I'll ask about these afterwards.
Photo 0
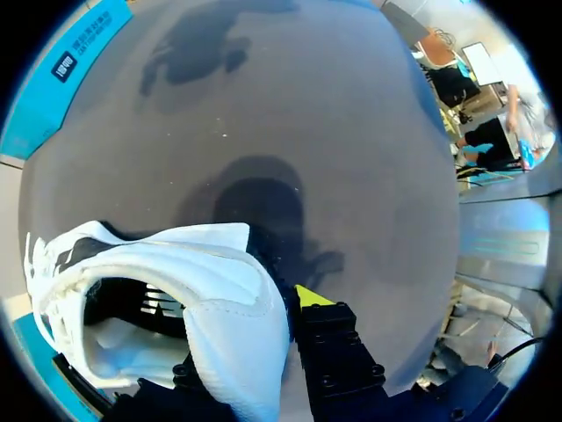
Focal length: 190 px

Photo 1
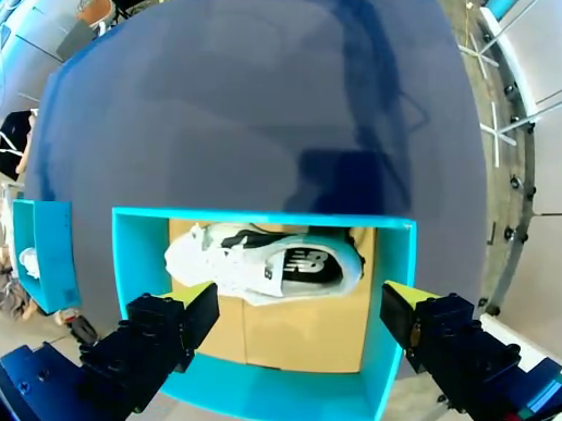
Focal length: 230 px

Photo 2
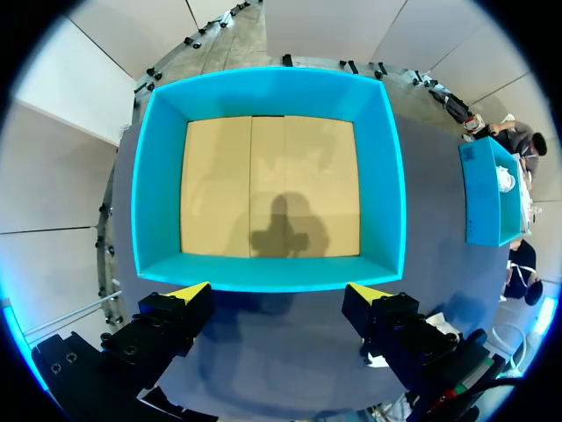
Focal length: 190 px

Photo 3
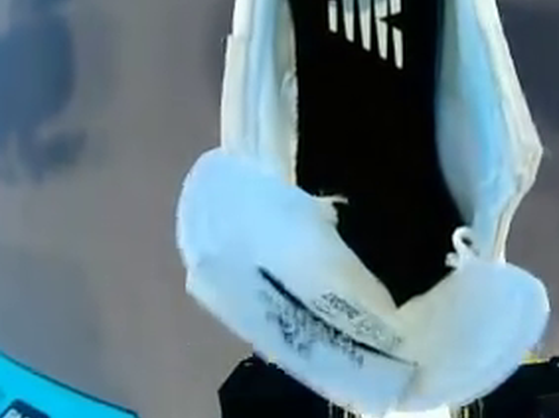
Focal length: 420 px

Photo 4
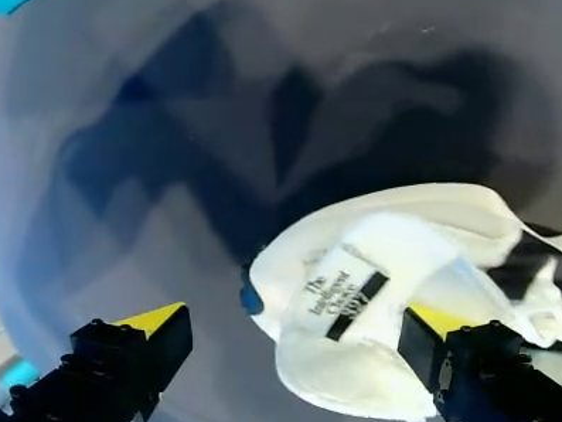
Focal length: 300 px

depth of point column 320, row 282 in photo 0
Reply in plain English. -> The camera is separated from point column 320, row 282 in photo 0 by 14.9 centimeters.
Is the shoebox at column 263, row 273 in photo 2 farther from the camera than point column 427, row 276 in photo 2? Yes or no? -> No.
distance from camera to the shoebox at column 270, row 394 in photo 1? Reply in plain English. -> From where the picture was taken, the shoebox at column 270, row 394 in photo 1 is about 28.6 centimeters away.
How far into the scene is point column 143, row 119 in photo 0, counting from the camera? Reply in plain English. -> The camera sees point column 143, row 119 in photo 0 at a depth of 13.2 centimeters.
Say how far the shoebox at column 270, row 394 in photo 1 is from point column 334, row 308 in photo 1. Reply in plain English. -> In the real scene, the shoebox at column 270, row 394 in photo 1 and point column 334, row 308 in photo 1 are separated by 18.5 centimeters, point to point.
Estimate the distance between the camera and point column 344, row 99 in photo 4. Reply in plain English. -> The depth of point column 344, row 99 in photo 4 is 15.4 centimeters.
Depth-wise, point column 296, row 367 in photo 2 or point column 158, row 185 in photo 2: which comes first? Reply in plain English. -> Of point column 296, row 367 in photo 2 and point column 158, row 185 in photo 2, nearest the camera position is point column 158, row 185 in photo 2.
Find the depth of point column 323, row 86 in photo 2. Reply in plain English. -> The range from the camera to point column 323, row 86 in photo 2 is 23.9 centimeters.
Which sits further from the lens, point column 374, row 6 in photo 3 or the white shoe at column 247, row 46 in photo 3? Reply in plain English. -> Of the white shoe at column 247, row 46 in photo 3 and point column 374, row 6 in photo 3, the one sitting further away is point column 374, row 6 in photo 3.
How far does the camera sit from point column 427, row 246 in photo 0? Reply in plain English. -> From where the picture was taken, point column 427, row 246 in photo 0 is about 16.5 centimeters away.
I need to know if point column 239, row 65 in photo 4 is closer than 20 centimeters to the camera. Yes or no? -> Yes.
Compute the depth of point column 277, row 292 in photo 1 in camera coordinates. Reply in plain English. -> The camera sees point column 277, row 292 in photo 1 at a depth of 24.7 centimeters.
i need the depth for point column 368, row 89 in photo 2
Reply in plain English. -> The camera's distance to point column 368, row 89 in photo 2 comes out to 22.4 centimeters.
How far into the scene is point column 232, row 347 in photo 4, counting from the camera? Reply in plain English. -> The scene depth at point column 232, row 347 in photo 4 is 22.3 centimeters.
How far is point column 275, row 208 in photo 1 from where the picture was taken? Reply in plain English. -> Point column 275, row 208 in photo 1 lies at roughly 36.2 centimeters from the camera.
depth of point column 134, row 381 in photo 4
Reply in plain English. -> The distance between the lens and point column 134, row 381 in photo 4 is 6.3 centimeters.
